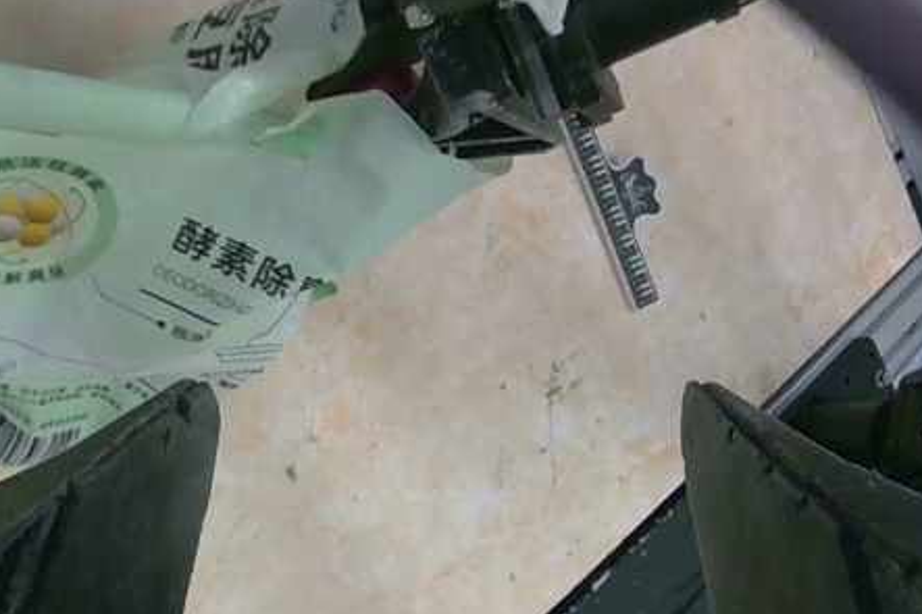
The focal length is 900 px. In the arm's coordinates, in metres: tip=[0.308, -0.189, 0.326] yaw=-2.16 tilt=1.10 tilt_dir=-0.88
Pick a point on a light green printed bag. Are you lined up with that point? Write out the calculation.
Light green printed bag: at (44, 242)
Spot straight below the gripper: (122, 421)
Offset right in the image ≈ -0.050 m
Offset up in the image ≈ 0.052 m
Image right, in the arm's axes = (cos(yaw), sin(yaw)) = (cos(-2.16), sin(-2.16)) = (-0.556, -0.831)
Image up, in the arm's axes = (-sin(yaw), cos(yaw)) = (0.831, -0.556)
Move = offset right × image right + offset up × image up = -0.050 × (-0.556, -0.831) + 0.052 × (0.831, -0.556) = (0.071, 0.013) m
Target = tip + move = (0.308, -0.189) + (0.071, 0.013) = (0.379, -0.176) m
Length of the move = √(0.071² + 0.013²) = 0.072 m
Lined up (within 0.02 m)? 0.072 ≥ 0.02, so no
